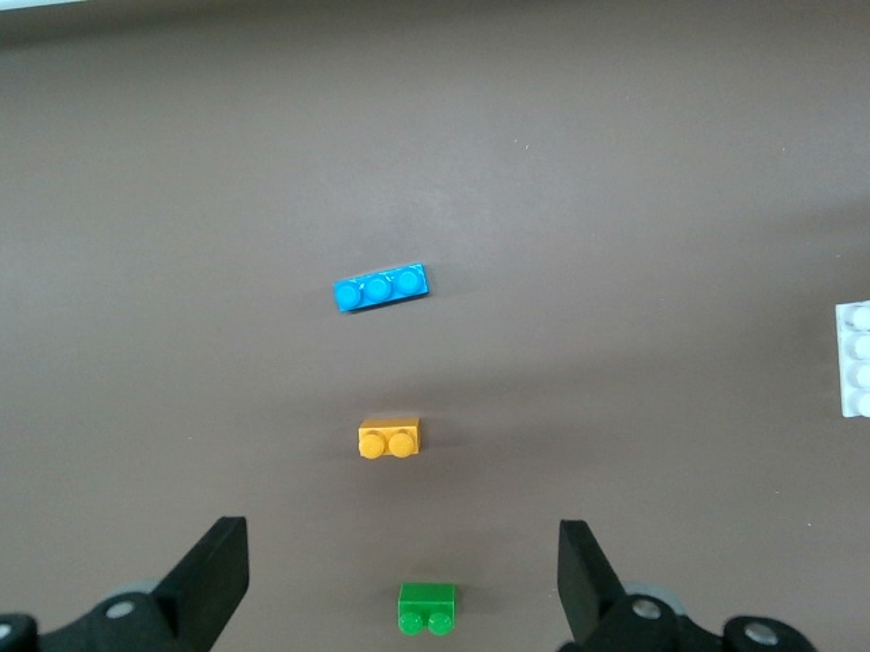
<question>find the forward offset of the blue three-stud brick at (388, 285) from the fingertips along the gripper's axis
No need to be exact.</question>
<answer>0.38 meters</answer>
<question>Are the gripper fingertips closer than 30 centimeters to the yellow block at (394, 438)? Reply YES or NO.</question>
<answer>NO</answer>
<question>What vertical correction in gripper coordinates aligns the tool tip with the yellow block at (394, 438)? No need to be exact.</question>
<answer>down 0.08 meters</answer>
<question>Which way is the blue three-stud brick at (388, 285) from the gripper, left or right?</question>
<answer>left</answer>
